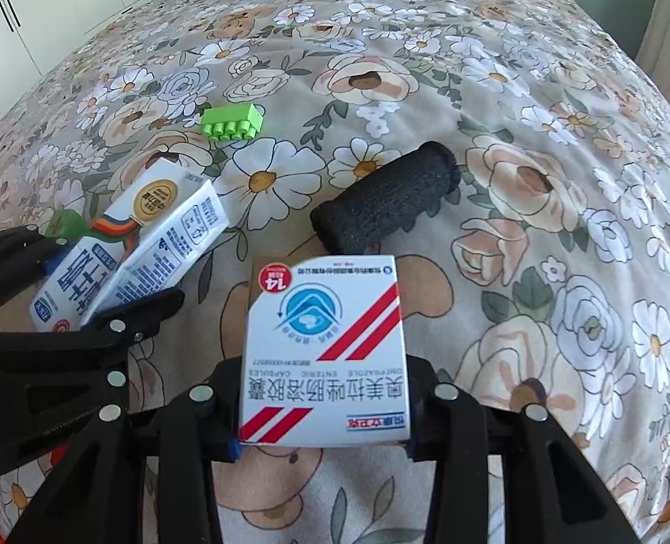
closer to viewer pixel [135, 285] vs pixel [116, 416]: Pixel [116, 416].
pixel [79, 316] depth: 11 cm.
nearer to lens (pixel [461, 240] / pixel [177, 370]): Pixel [177, 370].
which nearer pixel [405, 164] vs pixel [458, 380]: Pixel [458, 380].
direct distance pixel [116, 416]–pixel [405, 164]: 16 cm.
